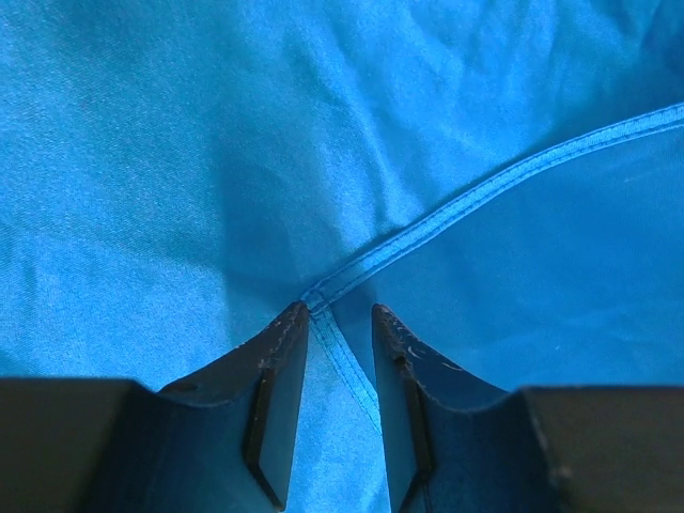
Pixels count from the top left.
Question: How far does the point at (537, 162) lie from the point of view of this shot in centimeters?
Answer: 15.3

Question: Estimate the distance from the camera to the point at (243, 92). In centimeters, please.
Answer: 12.6

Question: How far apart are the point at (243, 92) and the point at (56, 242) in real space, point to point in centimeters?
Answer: 7.3

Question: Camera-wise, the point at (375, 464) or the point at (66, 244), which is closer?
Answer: point at (66, 244)

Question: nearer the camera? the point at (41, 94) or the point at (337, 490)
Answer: point at (41, 94)

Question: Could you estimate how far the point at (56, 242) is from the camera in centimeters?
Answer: 12.6

